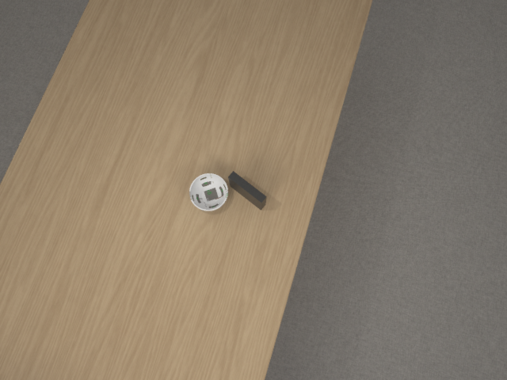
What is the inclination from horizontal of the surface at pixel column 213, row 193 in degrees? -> 2
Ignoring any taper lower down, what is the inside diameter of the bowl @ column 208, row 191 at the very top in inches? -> 4
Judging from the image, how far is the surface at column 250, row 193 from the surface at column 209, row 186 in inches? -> 6
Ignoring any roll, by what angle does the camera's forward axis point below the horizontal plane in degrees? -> 75
